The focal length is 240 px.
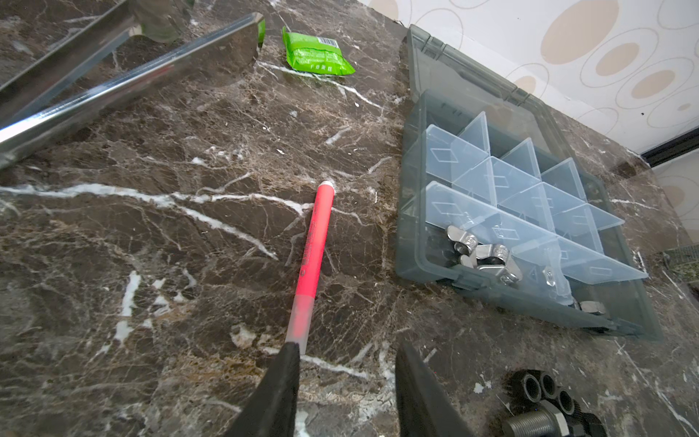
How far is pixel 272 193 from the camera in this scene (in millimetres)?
217

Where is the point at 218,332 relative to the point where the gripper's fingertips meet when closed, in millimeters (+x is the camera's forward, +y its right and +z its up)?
(70, -86, -21)

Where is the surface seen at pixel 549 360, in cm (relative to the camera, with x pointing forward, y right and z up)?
(25.4, 20.9, -13.9)

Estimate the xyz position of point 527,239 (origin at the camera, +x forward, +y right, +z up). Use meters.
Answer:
(0.251, 0.184, -0.022)

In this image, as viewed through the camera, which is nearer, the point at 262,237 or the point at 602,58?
the point at 262,237

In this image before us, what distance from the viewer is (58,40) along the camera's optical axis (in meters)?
0.20

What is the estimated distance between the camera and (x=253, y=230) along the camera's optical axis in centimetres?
19.8

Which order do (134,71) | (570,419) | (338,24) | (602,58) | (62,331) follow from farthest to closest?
1. (602,58)
2. (338,24)
3. (570,419)
4. (134,71)
5. (62,331)

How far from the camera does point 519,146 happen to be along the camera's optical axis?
0.31m

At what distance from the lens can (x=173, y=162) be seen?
197 millimetres

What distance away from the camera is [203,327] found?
0.16 metres

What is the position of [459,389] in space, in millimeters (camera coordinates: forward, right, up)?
(208, 95, -137)

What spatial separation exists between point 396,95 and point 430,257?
8.45 inches

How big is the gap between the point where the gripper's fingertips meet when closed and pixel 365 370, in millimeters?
111

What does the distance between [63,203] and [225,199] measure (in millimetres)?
96

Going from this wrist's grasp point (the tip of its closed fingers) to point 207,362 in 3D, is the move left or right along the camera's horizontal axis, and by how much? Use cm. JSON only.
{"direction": "left", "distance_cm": 8.8}

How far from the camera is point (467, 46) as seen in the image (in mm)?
480

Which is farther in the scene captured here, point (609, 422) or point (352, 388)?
point (609, 422)

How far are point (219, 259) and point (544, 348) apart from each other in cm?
32.7

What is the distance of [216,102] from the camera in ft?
0.76

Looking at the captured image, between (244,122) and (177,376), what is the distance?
0.636 feet

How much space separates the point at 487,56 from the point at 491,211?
425 millimetres

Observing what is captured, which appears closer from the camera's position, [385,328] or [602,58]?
[385,328]

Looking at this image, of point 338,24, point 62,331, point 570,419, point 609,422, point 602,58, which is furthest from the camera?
point 602,58

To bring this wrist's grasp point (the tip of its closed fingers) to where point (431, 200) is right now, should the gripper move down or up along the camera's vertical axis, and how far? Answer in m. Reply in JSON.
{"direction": "up", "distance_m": 0.065}

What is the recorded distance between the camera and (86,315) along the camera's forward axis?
145 millimetres

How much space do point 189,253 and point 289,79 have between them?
20.3 centimetres
